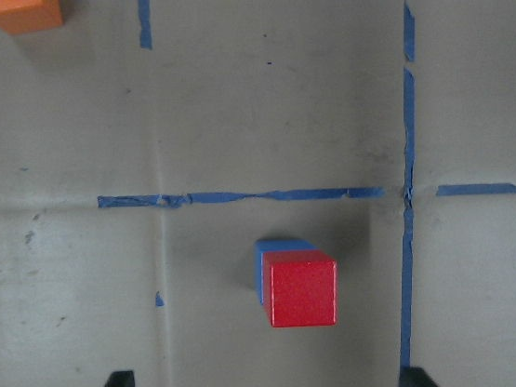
Does the end effector have to travel left to line up with the blue block near 293,244? True or false?
False

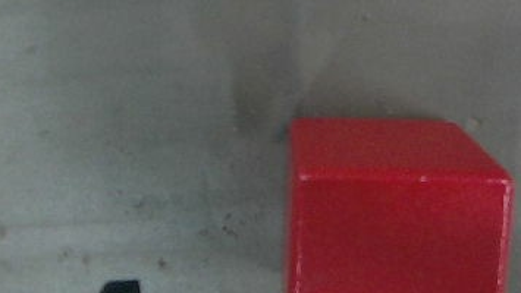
Does the end effector have to travel left to line up with the red block? True or false?
False

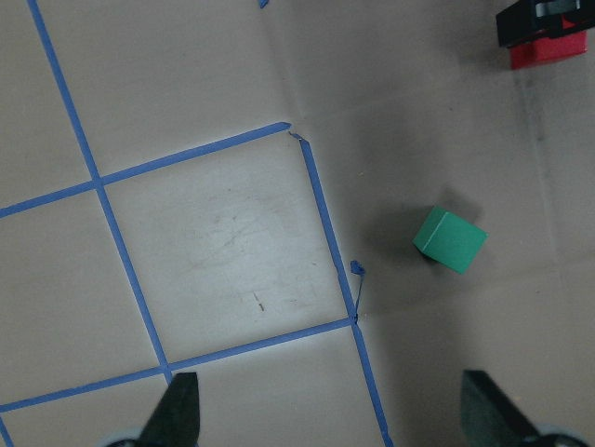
Does the end effector have to travel left to line up with the red block? True or false?
False

